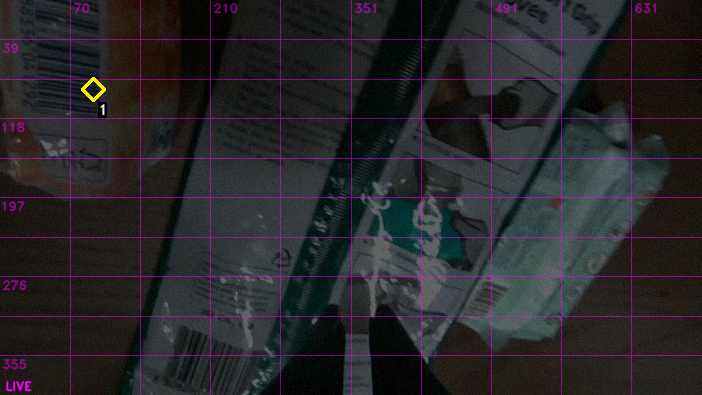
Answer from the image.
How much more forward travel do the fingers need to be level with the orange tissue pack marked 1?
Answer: 0.4in.
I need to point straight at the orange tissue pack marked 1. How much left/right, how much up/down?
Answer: Left: 2.2in / up: 2.3in.
